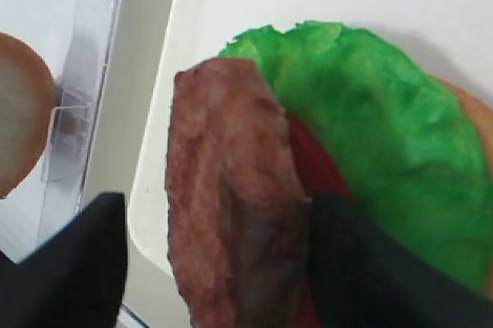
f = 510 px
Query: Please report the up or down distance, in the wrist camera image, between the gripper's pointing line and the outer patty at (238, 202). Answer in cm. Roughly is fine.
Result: up by 1
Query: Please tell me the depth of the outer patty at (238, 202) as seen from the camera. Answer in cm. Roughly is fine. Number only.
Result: 11
